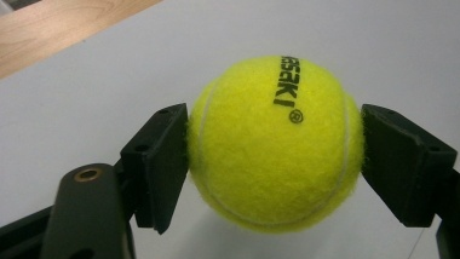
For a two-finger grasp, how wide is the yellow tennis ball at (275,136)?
Probably around 66 mm.

